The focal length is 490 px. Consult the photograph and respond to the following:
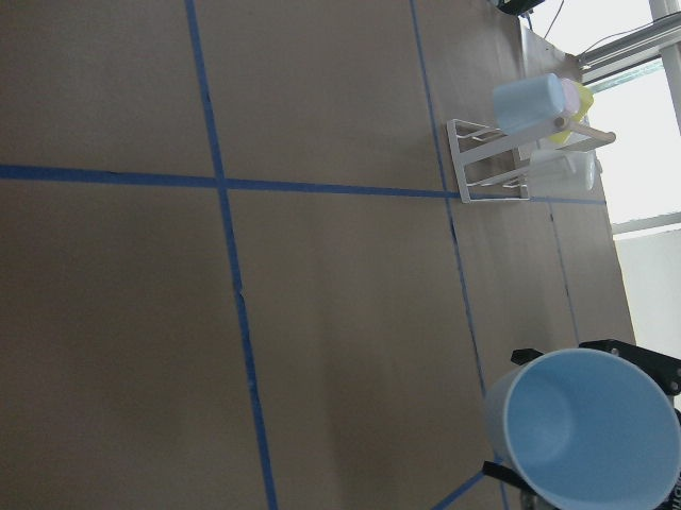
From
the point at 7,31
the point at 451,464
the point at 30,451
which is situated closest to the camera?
the point at 30,451

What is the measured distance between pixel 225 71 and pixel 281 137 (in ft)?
0.279

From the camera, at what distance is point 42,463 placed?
1.072ft

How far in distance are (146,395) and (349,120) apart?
1.291 ft

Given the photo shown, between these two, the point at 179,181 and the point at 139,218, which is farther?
the point at 179,181

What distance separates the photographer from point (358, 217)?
59.4 cm

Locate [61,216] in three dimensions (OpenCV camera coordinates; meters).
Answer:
(-0.204, -0.030, 0.361)

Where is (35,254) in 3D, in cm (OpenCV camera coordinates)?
(-21.3, -0.2, 34.5)

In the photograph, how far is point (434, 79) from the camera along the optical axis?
30.65 inches

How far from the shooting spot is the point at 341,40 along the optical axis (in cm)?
62.5

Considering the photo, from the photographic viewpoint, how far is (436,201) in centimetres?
72.5

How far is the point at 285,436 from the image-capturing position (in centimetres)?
46.8

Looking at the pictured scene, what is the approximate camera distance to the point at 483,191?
0.832 metres

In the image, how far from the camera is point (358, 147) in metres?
0.615

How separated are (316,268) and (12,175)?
11.23 inches

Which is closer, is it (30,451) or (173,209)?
(30,451)

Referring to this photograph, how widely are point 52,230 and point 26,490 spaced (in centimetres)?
17.5

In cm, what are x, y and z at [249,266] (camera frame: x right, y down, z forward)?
(-8.7, 0.8, 47.0)

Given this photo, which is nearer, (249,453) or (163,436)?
(163,436)

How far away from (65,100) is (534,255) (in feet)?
2.671

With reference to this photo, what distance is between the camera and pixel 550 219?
1026mm

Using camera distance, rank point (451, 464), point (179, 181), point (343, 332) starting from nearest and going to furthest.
point (179, 181) → point (343, 332) → point (451, 464)

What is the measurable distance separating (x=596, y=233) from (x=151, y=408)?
1160 millimetres
